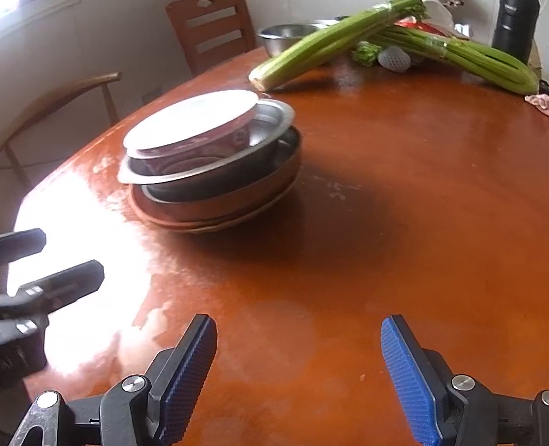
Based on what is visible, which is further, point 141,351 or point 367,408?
point 141,351

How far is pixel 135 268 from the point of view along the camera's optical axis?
0.781ft

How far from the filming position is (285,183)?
23.8cm

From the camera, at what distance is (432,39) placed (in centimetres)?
47.6

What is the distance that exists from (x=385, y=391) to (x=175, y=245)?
0.623 ft

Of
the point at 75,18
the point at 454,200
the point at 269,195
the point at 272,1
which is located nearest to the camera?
the point at 269,195

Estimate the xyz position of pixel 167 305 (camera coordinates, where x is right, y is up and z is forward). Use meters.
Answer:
(-0.077, -0.057, 0.212)

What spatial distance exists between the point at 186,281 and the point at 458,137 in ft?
1.18

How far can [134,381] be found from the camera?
0.07 meters

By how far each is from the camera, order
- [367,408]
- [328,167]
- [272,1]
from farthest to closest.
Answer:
[272,1] → [328,167] → [367,408]

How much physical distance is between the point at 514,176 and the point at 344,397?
1.030 ft

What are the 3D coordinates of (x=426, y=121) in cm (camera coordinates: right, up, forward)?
(20.1, 13.9, 37.9)

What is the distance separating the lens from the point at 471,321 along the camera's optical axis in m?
0.18

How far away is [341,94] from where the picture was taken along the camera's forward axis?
44.7 centimetres

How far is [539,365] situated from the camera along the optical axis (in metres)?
0.15

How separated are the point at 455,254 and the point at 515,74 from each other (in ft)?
1.72

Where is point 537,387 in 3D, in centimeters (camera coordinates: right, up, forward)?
(17.2, -10.8, 13.5)

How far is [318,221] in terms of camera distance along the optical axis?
259 millimetres

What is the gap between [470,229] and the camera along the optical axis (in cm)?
24.0

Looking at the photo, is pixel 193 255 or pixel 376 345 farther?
pixel 193 255

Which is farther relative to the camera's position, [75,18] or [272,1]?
[272,1]

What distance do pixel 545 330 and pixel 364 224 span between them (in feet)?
0.57

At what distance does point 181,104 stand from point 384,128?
0.792ft
